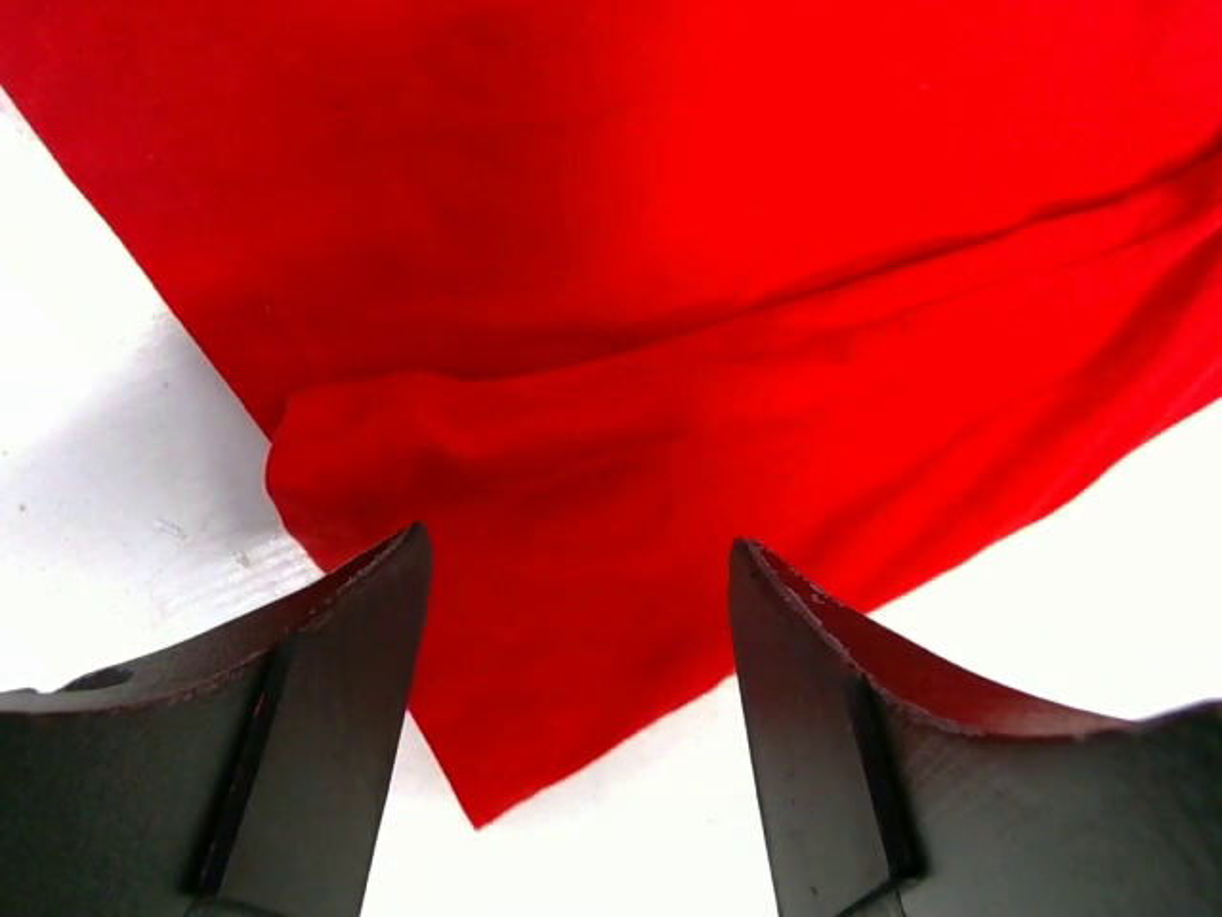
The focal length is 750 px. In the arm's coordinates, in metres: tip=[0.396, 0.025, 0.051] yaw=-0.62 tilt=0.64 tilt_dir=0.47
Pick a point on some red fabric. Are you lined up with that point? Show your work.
Red fabric: at (600, 287)
Spot straight below the gripper: (538, 495)
Gap right in the image ≈ 0.017 m
Gap up in the image ≈ 0.047 m
Image right, in the arm's axes = (cos(yaw), sin(yaw)) = (cos(-0.62), sin(-0.62)) = (0.814, -0.581)
Image up, in the arm's axes = (-sin(yaw), cos(yaw)) = (0.581, 0.814)
Move = gap right × image right + gap up × image up = 0.017 × (0.814, -0.581) + 0.047 × (0.581, 0.814) = (0.041, 0.028) m
Target = tip + move = (0.396, 0.025) + (0.041, 0.028) = (0.437, 0.053) m
Distance to move = √(0.041² + 0.028²) = 0.050 m
Lined up (within 0.02 m)? 0.050 ≥ 0.02, so no
